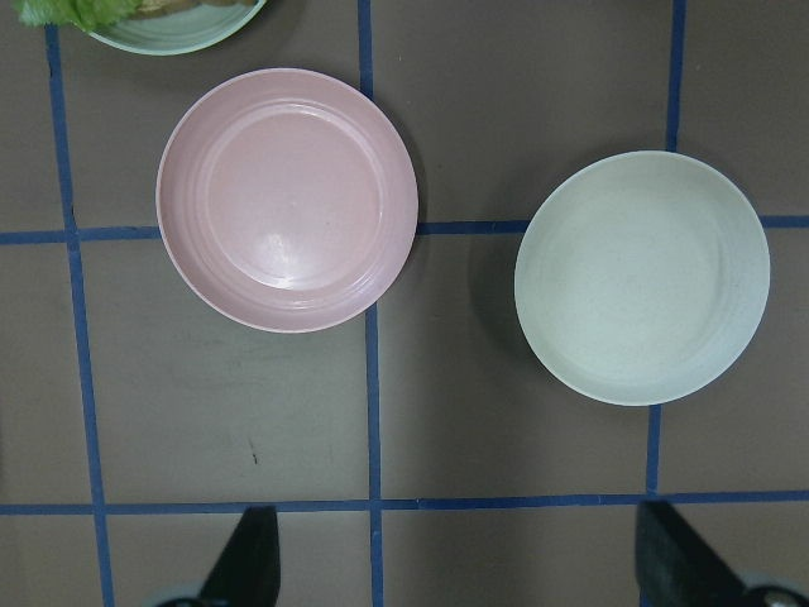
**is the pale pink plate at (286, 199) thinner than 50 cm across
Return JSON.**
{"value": true}

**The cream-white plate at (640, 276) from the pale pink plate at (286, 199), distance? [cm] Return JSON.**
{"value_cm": 29.5}

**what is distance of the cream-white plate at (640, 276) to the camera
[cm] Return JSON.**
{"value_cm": 48.0}

